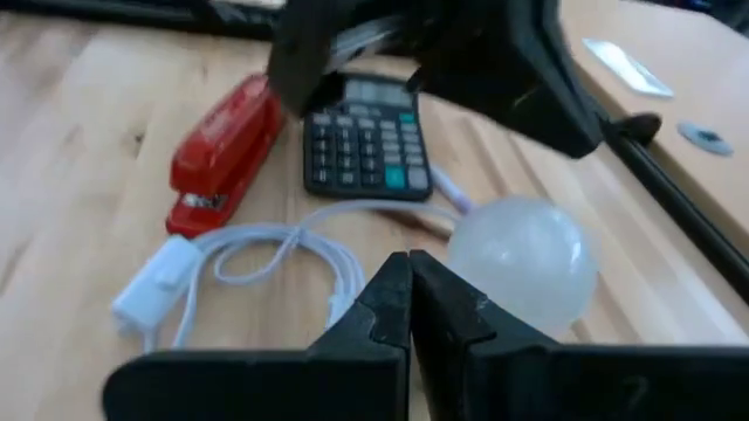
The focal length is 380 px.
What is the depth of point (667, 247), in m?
0.378
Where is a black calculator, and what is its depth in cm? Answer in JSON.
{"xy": [357, 139], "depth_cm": 36.3}
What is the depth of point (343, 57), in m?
0.118
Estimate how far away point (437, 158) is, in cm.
40.4
